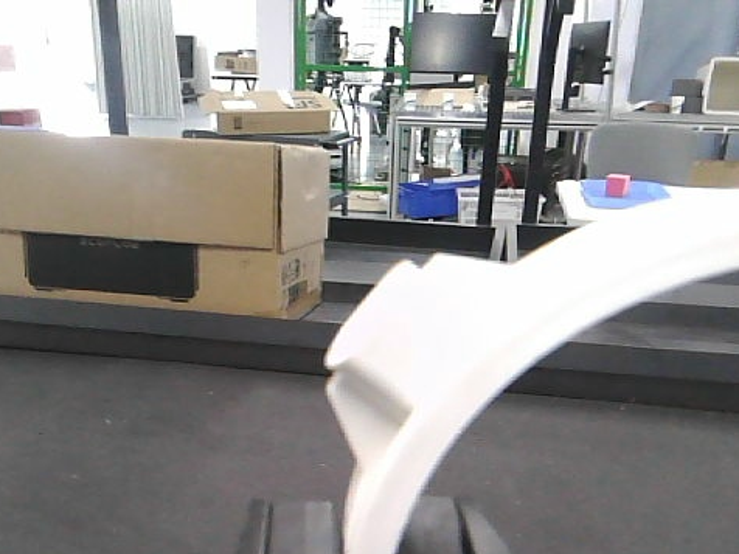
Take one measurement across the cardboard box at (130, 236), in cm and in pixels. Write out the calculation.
True span ≈ 21.4 cm
Endpoints: (127, 303), (136, 139)
Span in the image = √((136 − 127)² + (303 − 139)²) = 164 px
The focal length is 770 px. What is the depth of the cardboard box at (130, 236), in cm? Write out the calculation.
Distance from the camera = focal length × true span ÷ span in the image = 770 × 21.4 ÷ 164 = 100.5 cm
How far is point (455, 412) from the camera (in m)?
0.083
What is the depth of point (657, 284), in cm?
8.6
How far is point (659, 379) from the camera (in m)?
0.919
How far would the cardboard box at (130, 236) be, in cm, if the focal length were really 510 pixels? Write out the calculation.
Distance from the camera = focal length × true span ÷ span in the image = 510 × 21.4 ÷ 164 = 66.5 cm
